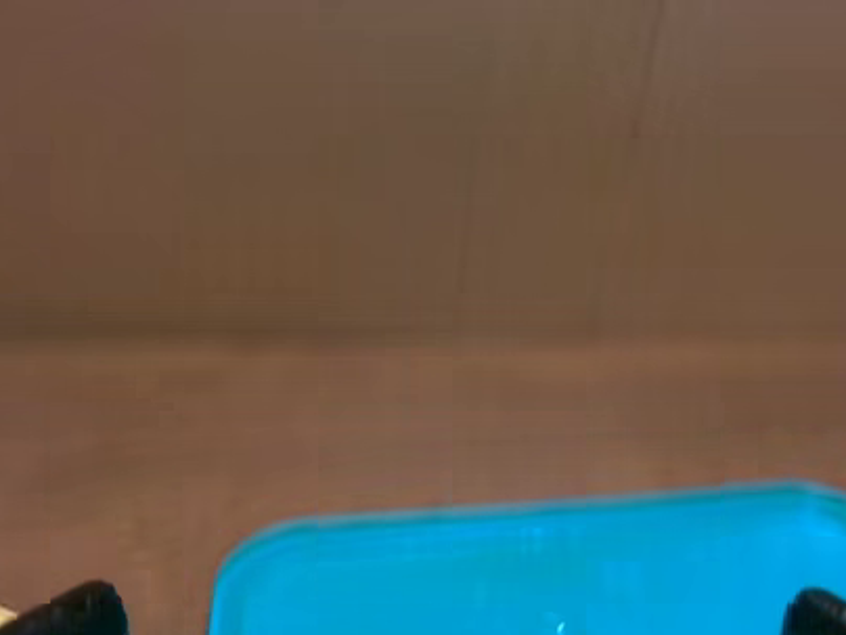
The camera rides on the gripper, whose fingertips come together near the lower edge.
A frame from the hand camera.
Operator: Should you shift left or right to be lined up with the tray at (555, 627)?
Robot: Right, judging by the image.
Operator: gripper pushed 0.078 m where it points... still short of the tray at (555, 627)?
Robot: Yes
